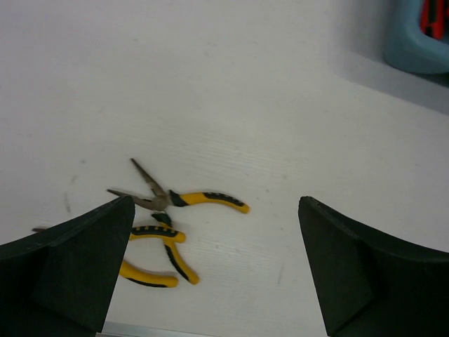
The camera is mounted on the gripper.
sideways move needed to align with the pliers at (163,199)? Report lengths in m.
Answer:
It comes to 0.065 m left.
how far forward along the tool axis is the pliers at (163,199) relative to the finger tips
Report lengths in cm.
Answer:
Around 8.9 cm forward.
